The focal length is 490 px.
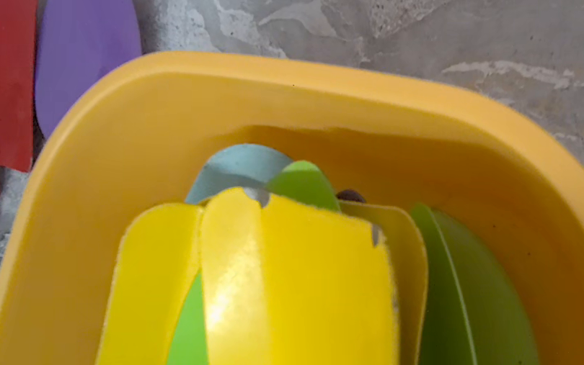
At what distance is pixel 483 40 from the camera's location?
0.155 metres

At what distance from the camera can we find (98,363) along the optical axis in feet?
0.483

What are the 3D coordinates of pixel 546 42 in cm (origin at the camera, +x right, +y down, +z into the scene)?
(8.1, -4.2, 14.3)

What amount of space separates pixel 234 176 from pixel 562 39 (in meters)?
0.108

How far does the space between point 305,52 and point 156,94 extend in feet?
0.237

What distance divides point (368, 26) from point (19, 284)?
0.446 feet

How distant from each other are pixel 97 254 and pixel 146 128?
43mm

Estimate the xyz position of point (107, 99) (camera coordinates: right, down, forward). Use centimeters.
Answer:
(-4.8, -2.0, 14.8)

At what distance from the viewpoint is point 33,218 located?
6.14 inches

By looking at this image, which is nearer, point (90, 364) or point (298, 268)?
point (298, 268)

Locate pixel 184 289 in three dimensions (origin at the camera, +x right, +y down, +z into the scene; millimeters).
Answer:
(-29, 29, 145)

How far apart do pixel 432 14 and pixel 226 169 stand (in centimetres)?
8.8

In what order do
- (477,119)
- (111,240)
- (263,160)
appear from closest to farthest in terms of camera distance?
(477,119) → (263,160) → (111,240)

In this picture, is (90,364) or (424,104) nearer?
(424,104)

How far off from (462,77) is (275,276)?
98 mm

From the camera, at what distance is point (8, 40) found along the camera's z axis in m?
0.289

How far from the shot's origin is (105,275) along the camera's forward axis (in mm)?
172

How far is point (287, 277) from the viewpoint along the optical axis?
0.323ft

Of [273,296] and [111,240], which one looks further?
[111,240]

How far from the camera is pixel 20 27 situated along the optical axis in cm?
28.4

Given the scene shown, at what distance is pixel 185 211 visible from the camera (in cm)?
13.8

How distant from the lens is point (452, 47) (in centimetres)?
16.2

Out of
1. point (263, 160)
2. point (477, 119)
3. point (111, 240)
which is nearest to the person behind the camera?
point (477, 119)
